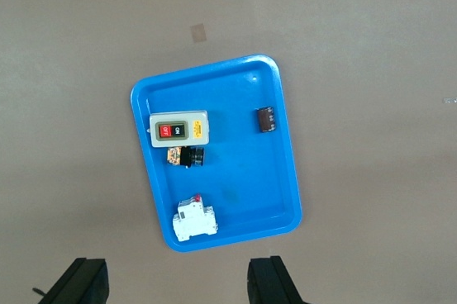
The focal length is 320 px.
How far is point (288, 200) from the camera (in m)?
0.60
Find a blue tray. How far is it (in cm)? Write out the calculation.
Pixel: (246, 178)
Opposite edges: (200, 66), (236, 241)
Size in pixels = √((236 - 200)² + (241 - 66)²) = 179 px
Physical size ≈ 32.7 cm
Depth = focal length × physical size / size in pixels = 320 × 32.7 / 179 = 58.5 cm
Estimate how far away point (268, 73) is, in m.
0.56
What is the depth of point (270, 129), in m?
0.57
